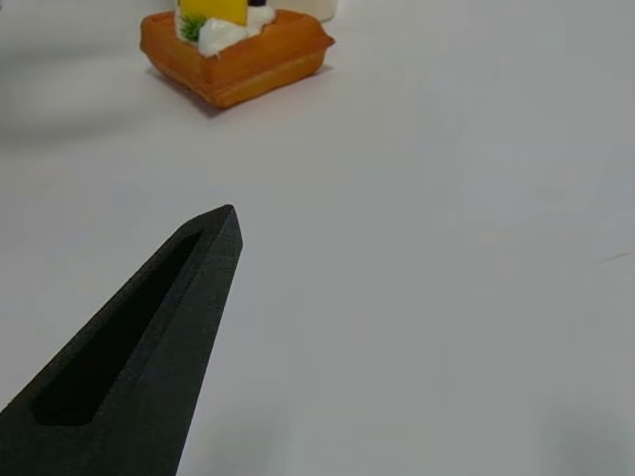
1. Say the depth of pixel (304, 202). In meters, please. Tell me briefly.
Maybe 0.327 m.
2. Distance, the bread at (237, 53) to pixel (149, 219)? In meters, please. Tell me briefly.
I get 0.117 m.
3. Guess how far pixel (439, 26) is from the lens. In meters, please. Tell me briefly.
0.469 m from the camera.
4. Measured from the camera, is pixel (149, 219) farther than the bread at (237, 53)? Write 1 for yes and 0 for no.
0
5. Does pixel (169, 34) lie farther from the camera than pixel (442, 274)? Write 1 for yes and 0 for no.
1
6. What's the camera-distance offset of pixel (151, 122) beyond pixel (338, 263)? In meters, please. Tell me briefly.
Around 0.111 m deeper.
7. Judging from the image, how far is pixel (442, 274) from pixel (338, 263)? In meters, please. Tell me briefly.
0.046 m
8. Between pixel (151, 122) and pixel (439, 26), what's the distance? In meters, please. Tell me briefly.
They're about 0.212 m apart.
